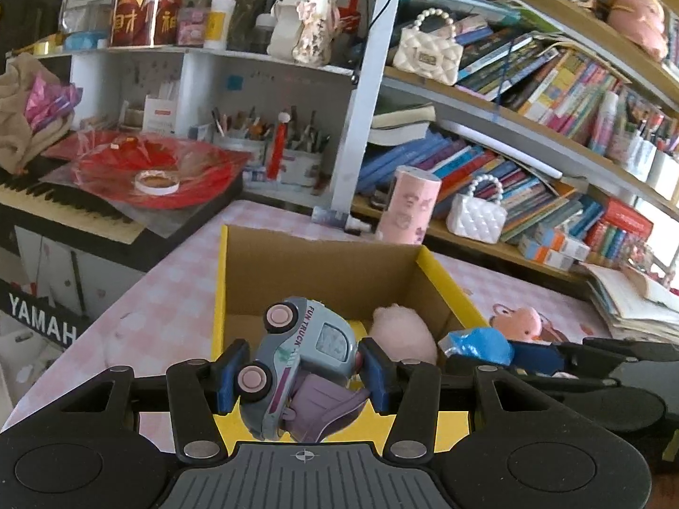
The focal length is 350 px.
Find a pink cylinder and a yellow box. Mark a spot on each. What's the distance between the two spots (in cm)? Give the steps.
Pink cylinder: pixel (414, 191), depth ~ 55.2 cm
Yellow box: pixel (264, 266), depth ~ 38.5 cm
Difference across the image ~ 25.2 cm
Depth difference = 55.2 - 38.5 = 16.7 cm
Distance = sqrt(difference across the image**2 + depth difference**2) = sqrt(25.2**2 + 16.7**2) = 30.2 cm
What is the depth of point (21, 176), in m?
0.585
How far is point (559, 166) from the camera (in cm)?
72.7
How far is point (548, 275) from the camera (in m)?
0.716
